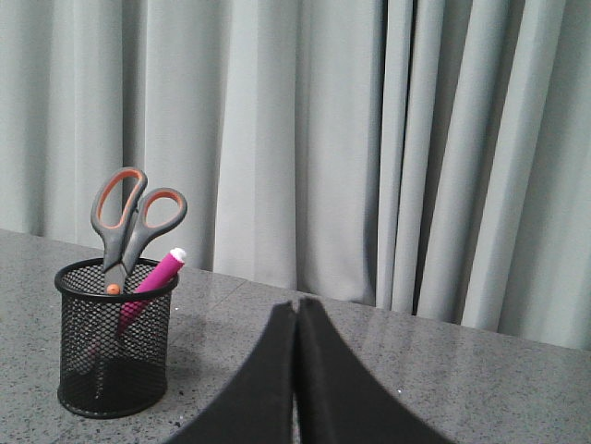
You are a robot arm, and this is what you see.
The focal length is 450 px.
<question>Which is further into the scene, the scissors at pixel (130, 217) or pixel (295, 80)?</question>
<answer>Pixel (295, 80).</answer>
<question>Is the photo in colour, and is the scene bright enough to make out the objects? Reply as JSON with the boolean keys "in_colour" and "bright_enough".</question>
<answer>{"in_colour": true, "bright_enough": true}</answer>
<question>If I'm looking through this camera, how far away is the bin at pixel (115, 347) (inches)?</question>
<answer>12.9 inches.</answer>
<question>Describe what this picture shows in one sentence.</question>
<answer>A black mesh cup holding scissors and a pink pen-like item stands on a speckled grey surface in front of pale curtains, with a dark pointed shape at the bottom edge.</answer>
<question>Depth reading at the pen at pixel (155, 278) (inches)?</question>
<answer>14.1 inches.</answer>
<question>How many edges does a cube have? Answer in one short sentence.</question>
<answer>A cube has 12 edges.</answer>
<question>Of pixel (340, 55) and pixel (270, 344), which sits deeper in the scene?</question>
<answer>Pixel (340, 55).</answer>
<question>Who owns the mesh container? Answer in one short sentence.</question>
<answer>I can't tell from the photo who owns it.</answer>
